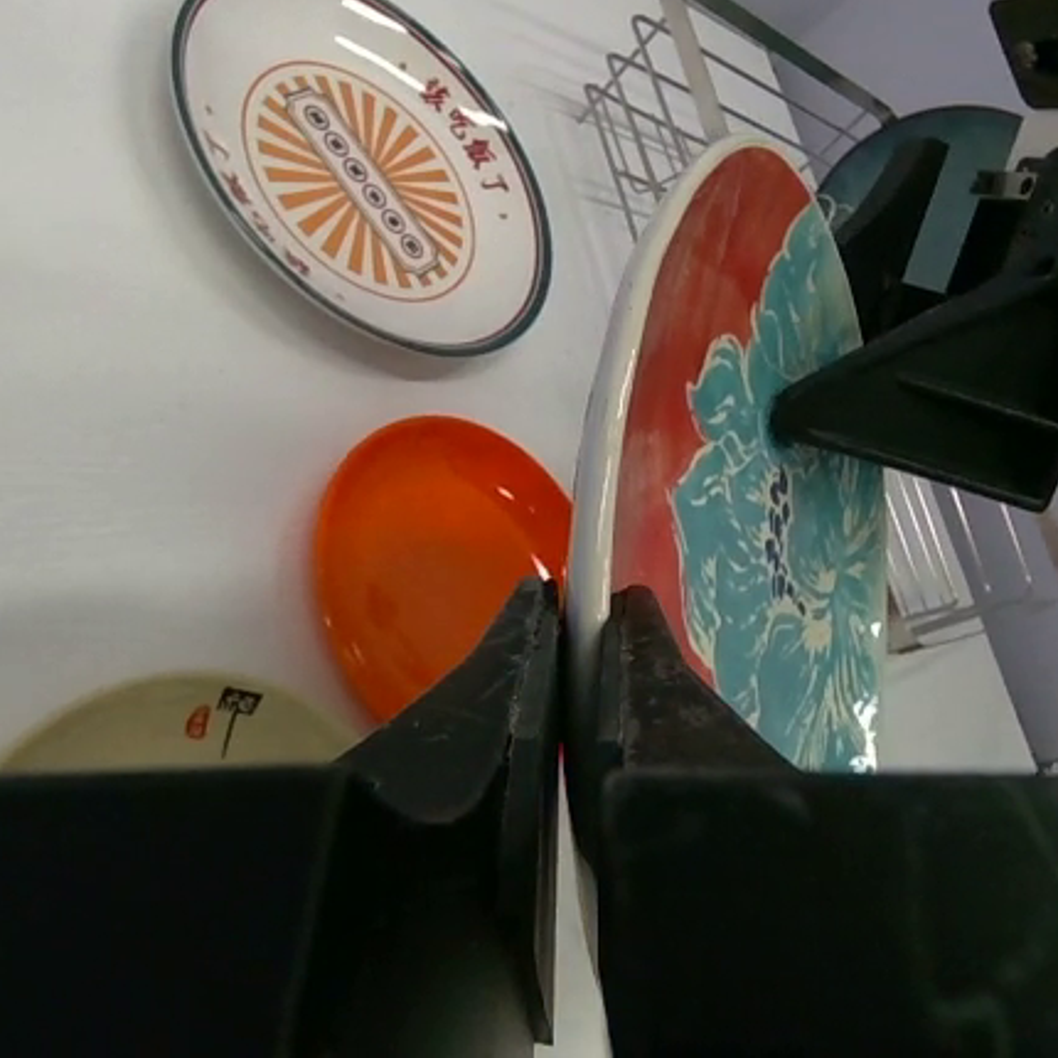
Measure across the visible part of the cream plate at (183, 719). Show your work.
Physical span ≈ 8.7 cm
Edges: (41, 726), (329, 716)
Span in the image = √((329 − 41)² + (726 − 716)²) = 288 px
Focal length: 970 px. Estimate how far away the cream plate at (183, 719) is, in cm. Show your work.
Distance from the camera = focal length × physical span ÷ span in the image = 970 × 8.7 ÷ 288 = 29.3 cm
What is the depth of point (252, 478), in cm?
35.2
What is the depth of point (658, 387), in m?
0.197
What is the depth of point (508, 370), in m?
0.479
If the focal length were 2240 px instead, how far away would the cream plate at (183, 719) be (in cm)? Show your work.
Distance from the camera = focal length × physical span ÷ span in the image = 2240 × 8.7 ÷ 288 = 67.7 cm
